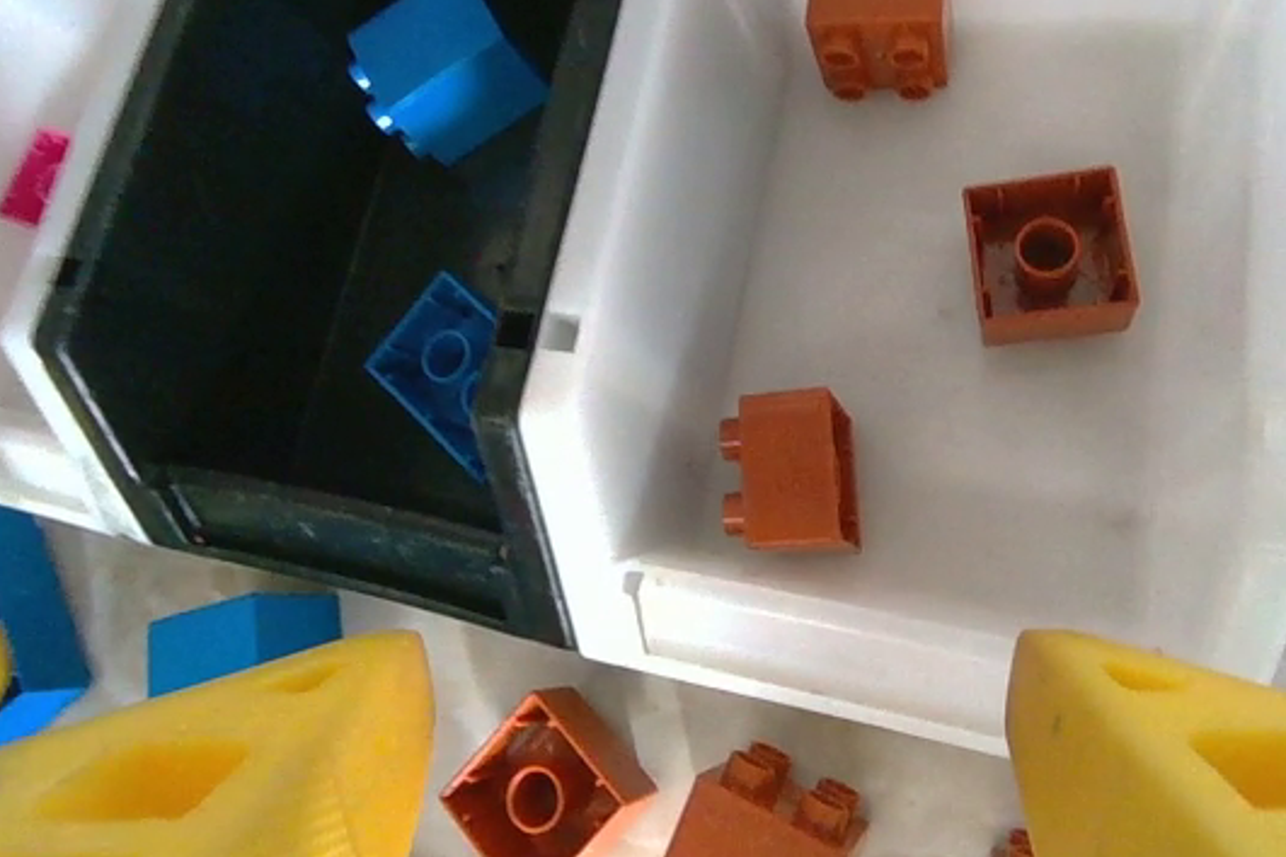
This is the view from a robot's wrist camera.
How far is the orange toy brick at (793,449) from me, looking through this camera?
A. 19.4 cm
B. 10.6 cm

A

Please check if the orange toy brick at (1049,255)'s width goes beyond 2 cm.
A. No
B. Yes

B

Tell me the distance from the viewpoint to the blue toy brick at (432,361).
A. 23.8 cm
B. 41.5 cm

A

